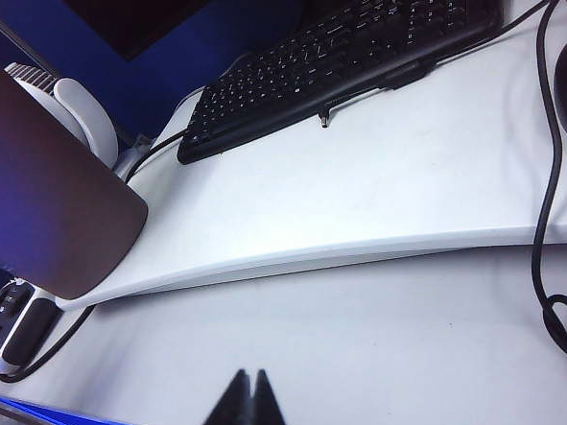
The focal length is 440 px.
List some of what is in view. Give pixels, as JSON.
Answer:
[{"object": "looping black cable", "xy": [549, 199]}]

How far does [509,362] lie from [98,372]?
450 mm

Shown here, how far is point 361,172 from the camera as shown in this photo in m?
0.363

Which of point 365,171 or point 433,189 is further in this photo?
point 365,171

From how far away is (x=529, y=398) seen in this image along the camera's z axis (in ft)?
0.775

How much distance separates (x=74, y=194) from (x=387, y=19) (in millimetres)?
390

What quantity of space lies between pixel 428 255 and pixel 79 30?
0.799 metres

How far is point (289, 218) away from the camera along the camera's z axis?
38.7cm

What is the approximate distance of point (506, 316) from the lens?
0.270 m

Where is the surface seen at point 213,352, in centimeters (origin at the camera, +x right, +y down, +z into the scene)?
(-6.6, 13.3, 41.8)

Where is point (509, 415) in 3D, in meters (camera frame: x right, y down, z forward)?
(0.123, 0.110, 0.237)

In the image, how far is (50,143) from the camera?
48.5cm

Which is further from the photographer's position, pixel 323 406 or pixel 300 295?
pixel 300 295

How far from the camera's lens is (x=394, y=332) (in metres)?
0.312

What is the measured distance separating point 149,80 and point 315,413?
74.9cm

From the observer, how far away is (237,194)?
0.475 meters

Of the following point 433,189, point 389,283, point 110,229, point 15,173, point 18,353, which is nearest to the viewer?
point 433,189

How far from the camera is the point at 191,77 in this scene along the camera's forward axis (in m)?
0.830
